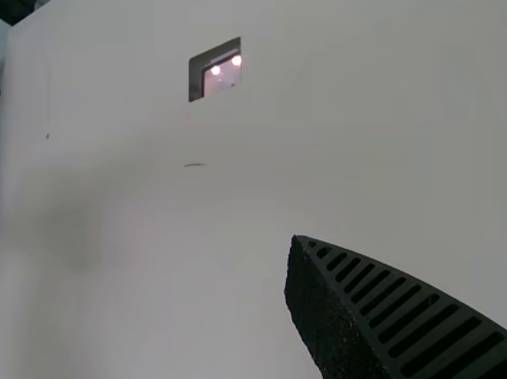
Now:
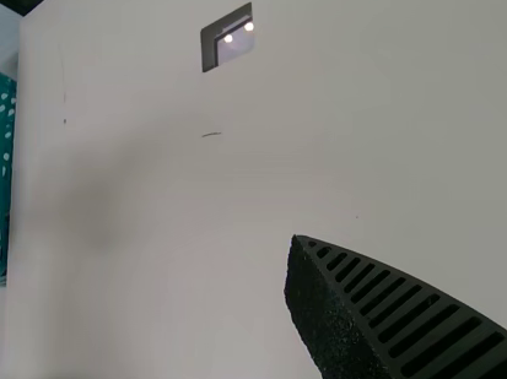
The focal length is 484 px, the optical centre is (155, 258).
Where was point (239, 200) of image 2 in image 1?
[218, 233]
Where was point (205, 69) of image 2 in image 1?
[191, 98]
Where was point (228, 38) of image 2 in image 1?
[216, 70]
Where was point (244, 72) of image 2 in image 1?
[230, 106]
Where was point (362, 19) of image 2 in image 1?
[348, 64]
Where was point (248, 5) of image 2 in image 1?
[237, 39]
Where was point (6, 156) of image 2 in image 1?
out of view
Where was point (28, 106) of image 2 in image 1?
[11, 118]
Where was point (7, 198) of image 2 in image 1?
out of view
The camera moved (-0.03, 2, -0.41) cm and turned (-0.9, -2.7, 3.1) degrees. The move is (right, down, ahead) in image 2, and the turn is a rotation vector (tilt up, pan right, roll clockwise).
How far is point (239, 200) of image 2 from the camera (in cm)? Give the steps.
In image 1: (218, 233)
Lens distortion: small
Corrected for the turn = (218, 233) rotated by (0.9, 2.7, -3.1) degrees = (240, 221)
Shift in y = 221 - 200 = 21 px
Pixels from centre = 221 - 258 = -37 px
Depth = (focal length * move down - pixels from centre * move ahead) / shift = (484 * 2 - (-37) * (-0.41)) / 21 = (968 - 15.17) / 21 = 952.83 / 21 = 45.4 cm
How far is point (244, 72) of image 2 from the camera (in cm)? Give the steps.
In image 1: (230, 106)
Lens distortion: small
Corrected for the turn = (230, 106) rotated by (0.9, 2.7, -3.1) degrees = (245, 92)
Shift in y = 92 - 72 = 20 px
Pixels from centre = 92 - 258 = -166 px
Depth = (focal length * move down - pixels from centre * move ahead) / shift = (484 * 2 - (-166) * (-0.41)) / 20 = (968 - 68.06) / 20 = 899.94 / 20 = 45.0 cm
